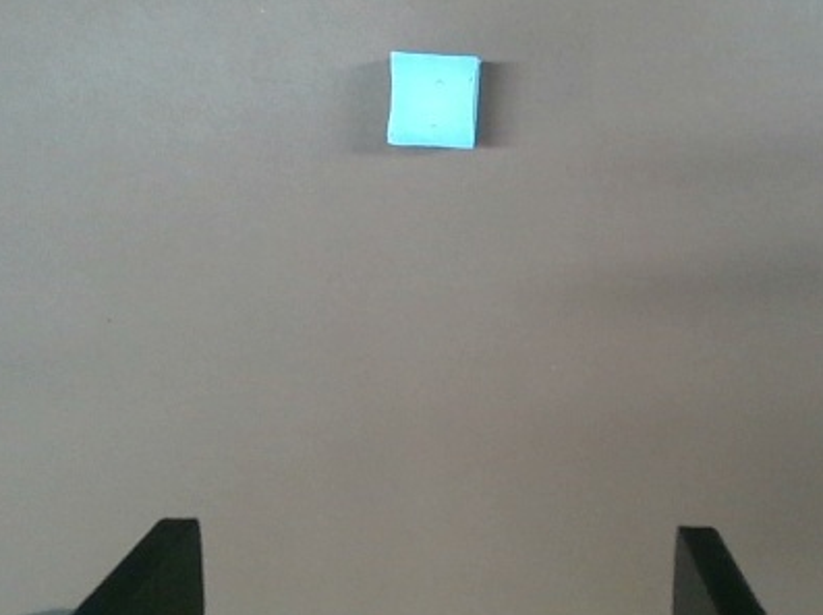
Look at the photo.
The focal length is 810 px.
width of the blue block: 2.3 in
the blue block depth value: 21.6 in
